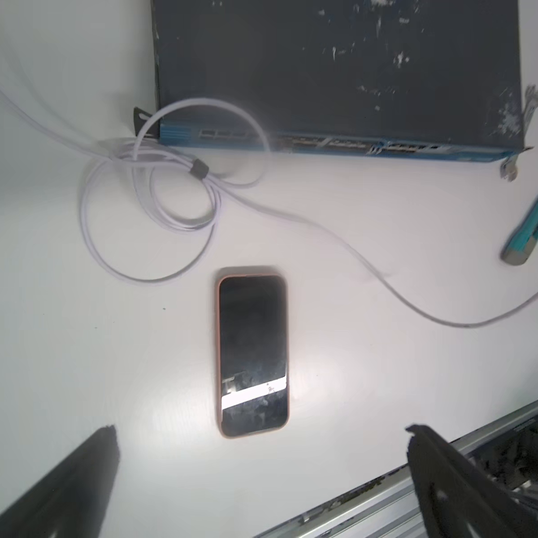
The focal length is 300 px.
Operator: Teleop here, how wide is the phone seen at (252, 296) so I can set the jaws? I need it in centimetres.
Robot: My estimate is 7.2 cm.
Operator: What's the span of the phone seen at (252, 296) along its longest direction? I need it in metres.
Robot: Estimated 0.148 m.
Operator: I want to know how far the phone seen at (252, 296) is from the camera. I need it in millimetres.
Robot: About 299 mm.
